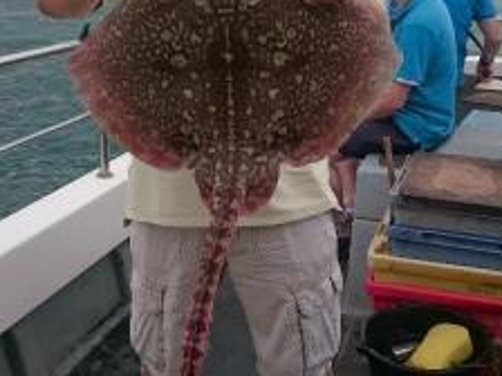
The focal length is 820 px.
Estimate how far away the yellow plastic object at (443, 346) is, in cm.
301.8
